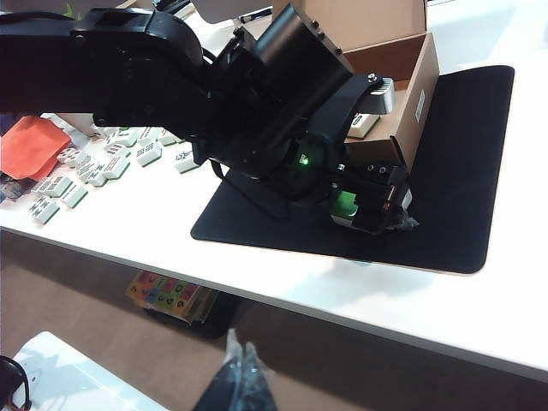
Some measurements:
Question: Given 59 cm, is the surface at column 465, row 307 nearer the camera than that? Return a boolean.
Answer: true

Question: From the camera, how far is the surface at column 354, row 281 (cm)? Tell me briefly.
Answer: I'd say 37.3 cm.

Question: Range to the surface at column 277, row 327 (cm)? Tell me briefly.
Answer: The camera is 127.9 cm from the surface at column 277, row 327.

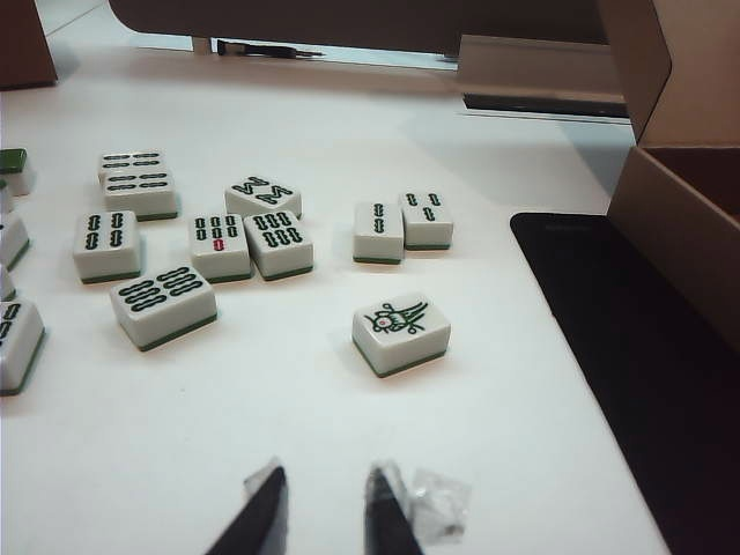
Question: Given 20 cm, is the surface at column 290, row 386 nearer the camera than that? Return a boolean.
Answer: false

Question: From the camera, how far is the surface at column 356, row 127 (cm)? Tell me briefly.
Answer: I'd say 52.2 cm.

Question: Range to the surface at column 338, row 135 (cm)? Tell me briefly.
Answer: The camera is 50.3 cm from the surface at column 338, row 135.

